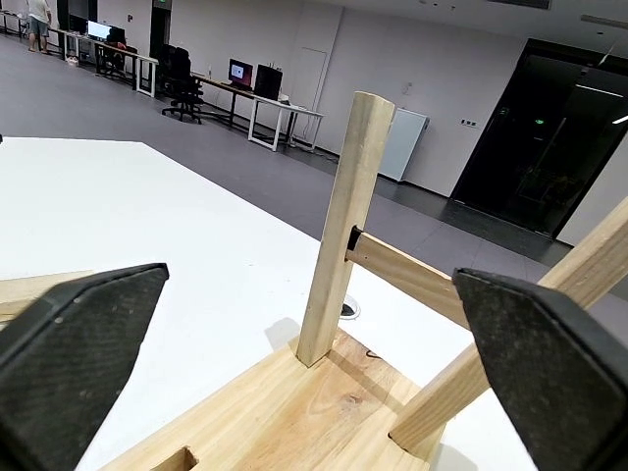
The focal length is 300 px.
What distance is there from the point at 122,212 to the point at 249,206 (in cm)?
21.9

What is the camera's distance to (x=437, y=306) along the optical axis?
0.651ft

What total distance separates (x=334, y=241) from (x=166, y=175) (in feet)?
1.718

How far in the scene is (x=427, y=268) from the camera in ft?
0.649

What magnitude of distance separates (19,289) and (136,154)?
51.9 centimetres

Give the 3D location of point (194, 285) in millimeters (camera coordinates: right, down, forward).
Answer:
(-131, 36, 332)

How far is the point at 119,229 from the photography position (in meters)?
0.387

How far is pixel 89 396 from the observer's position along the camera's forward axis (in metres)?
0.062

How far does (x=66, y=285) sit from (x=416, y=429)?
22.2cm

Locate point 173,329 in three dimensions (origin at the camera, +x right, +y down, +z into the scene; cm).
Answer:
(-12.6, 6.9, 27.0)

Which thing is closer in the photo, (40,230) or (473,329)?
(473,329)

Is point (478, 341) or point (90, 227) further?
point (90, 227)

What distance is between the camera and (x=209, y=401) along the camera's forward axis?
0.649 feet

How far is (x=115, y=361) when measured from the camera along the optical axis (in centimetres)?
7.1

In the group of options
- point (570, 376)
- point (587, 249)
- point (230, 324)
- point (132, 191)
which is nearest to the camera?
point (570, 376)

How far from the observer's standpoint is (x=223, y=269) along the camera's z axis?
1.230 feet

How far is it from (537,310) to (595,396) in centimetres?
1.8

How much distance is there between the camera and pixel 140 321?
82 mm

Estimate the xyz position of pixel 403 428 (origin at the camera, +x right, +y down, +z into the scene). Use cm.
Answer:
(6.4, 12.3, 21.0)

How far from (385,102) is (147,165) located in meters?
0.588

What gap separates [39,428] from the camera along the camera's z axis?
0.048 metres

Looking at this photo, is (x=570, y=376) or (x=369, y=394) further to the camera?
(x=369, y=394)

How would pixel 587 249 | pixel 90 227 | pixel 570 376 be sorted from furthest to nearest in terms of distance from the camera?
pixel 90 227
pixel 587 249
pixel 570 376
